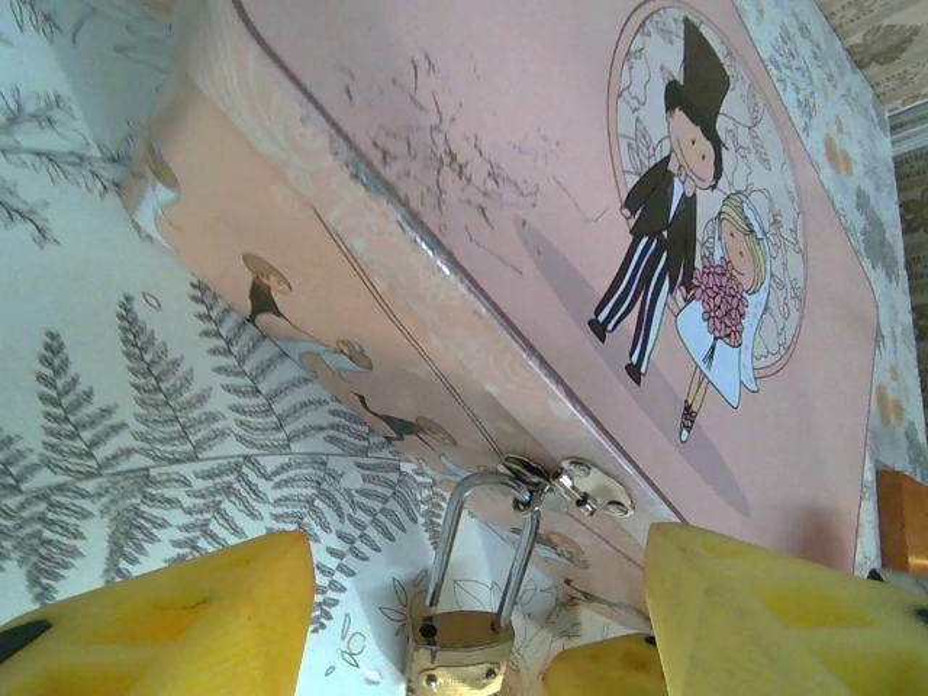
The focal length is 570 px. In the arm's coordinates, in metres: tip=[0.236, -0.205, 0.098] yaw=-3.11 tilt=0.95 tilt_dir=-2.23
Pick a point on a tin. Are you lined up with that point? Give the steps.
Tin: pixel (582, 216)
Where the gripper would land if lowered straight down: (278, 526)
Offset right in the picture ≈ 0.027 m
Offset up in the picture ≈ 0.066 m
Picture right, in the arm's axes = (cos(yaw), sin(yaw)) = (cos(-3.11), sin(-3.11)) = (-1.000, -0.032)
Picture up, in the arm's axes = (-sin(yaw), cos(yaw)) = (0.032, -1.000)
Move = offset right · picture right + offset up · picture up = 0.027 · (-1.000, -0.032) + 0.066 · (0.032, -1.000) = (-0.025, -0.067) m
Target = tip + move = (0.236, -0.205) + (-0.025, -0.067) = (0.211, -0.272) m
Distance to move = √((-0.025)² + (-0.067)²) = 0.072 m
Lined up (within 0.02 m)? 0.072 ≥ 0.02, so no
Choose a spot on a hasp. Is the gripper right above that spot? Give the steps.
Hasp: pixel (558, 485)
Where the gripper would land if lowered straight down: (278, 526)
Offset right in the picture ≈ 0.039 m
Offset up in the picture ≈ 0.010 m
Picture right, in the arm's axes = (cos(yaw), sin(yaw)) = (cos(-3.11), sin(-3.11)) = (-1.000, -0.032)
Picture up, in the arm's axes = (-sin(yaw), cos(yaw)) = (0.032, -1.000)
Move = offset right · picture right + offset up · picture up = 0.039 · (-1.000, -0.032) + 0.010 · (0.032, -1.000) = (-0.039, -0.011) m
Target = tip + move = (0.236, -0.205) + (-0.039, -0.011) = (0.197, -0.216) m
Distance to move = √((-0.039)² + (-0.011)²) = 0.041 m
Lined up (within 0.02 m)? 0.041 ≥ 0.02, so no
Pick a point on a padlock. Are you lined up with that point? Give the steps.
Padlock: pixel (467, 638)
Where the gripper would land if lowered straight down: (278, 526)
Offset right in the picture ≈ 0.048 m
Offset up in the picture ≈ -0.034 m
Picture right, in the arm's axes = (cos(yaw), sin(yaw)) = (cos(-3.11), sin(-3.11)) = (-1.000, -0.032)
Picture up, in the arm's axes = (-sin(yaw), cos(yaw)) = (0.032, -1.000)
Move = offset right · picture right + offset up · picture up = 0.048 · (-1.000, -0.032) + (-0.034) · (0.032, -1.000) = (-0.049, 0.032) m
Target = tip + move = (0.236, -0.205) + (-0.049, 0.032) = (0.187, -0.173) m
Distance to move = √((-0.049)² + 0.032²) = 0.059 m
Lined up (within 0.02 m)? 0.059 ≥ 0.02, so no
